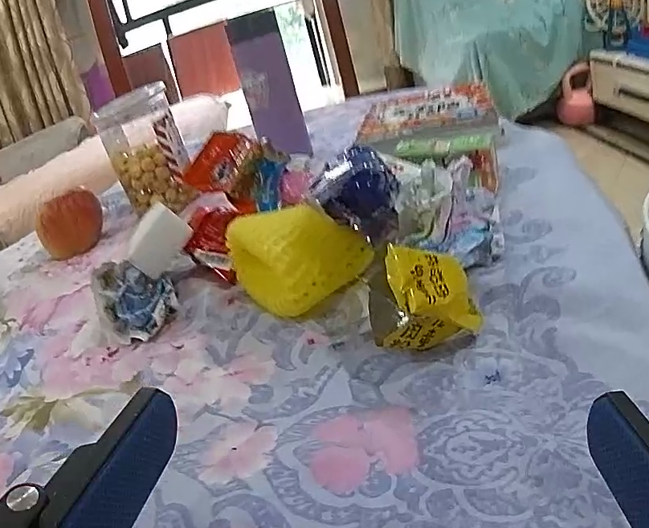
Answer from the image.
Q: For the spot at (176, 274) and the spot at (442, 295), whose distance to the camera is larger?
A: spot at (176, 274)
Q: Quick sanity check: the spot at (379, 2) more than 5 m out from the camera? Yes or no?
A: no
Q: What's the distance from my viewpoint to the spot at (330, 190)? Use meters. Leave out the unit.
A: 0.283
Q: Estimate depth: the spot at (606, 352). Use meters. Leave out the unit.
A: 0.210
Q: I need to know: is the spot at (128, 332) over 0.6 m from the camera? Yes or no?
A: no
Q: what depth is the spot at (581, 413) at
Use meters. Leave out the unit.
A: 0.189
